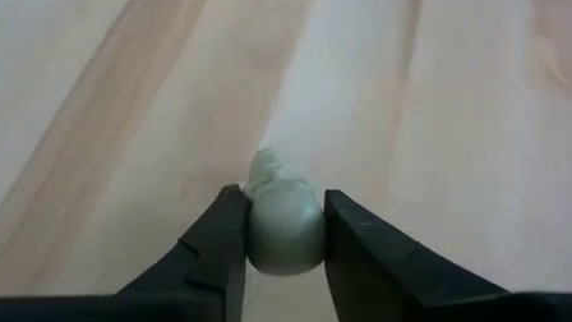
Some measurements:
I need to know if the spot at (144, 95) is closer than 80 mm to the camera. -> no
I need to know if the spot at (84, 222) is closer than 200 mm to the camera. -> yes
I need to know if the spot at (317, 222) is closer than 71 mm to the camera. -> no
I need to know if the spot at (69, 79) is closer than 300 mm to the camera. -> yes
I need to know if the spot at (527, 83) is closer than 100 mm to the camera. -> no
I need to know if the spot at (308, 299) is closer than 200 mm to the camera. -> yes
Determine whether the spot at (81, 9) is positioned at a distance of less than 90 mm from the camera. -> no
